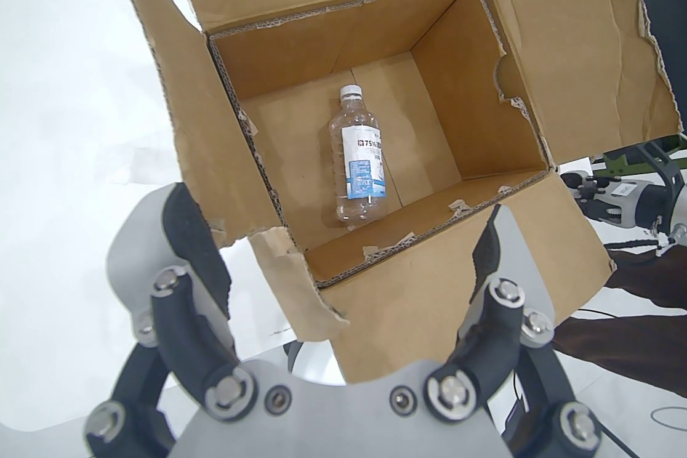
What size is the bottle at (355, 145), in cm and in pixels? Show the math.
Physical span ~ 18.8 cm
Opposite edges: (350, 85), (363, 223)
Span in the image = sqrt((363 - 350)**2 + (223 - 85)**2) = 139 px
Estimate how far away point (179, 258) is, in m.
0.09
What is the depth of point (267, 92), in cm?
39.7
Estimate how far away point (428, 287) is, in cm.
25.7
